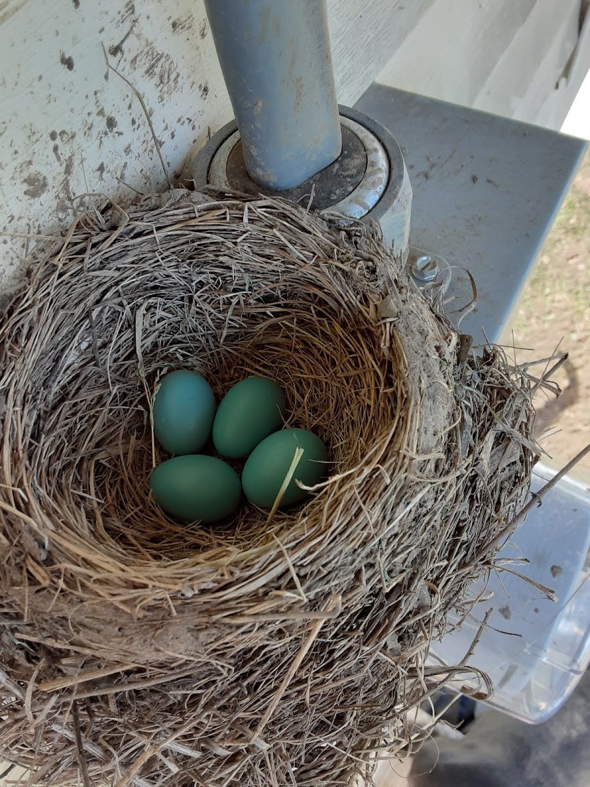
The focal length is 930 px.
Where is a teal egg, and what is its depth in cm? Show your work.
Position in the image: (196, 488)
Opposite edges: (149, 481), (240, 494)
Size in the image = √((240 - 149)² + (494 - 481)²) = 92 px
Actual size ≈ 2.8 cm
Depth = focal length × actual size / size in the image = 930 × 2.8 / 92 = 28.3 cm
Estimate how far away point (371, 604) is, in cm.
24.0
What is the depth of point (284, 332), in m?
0.301
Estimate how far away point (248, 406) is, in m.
0.291
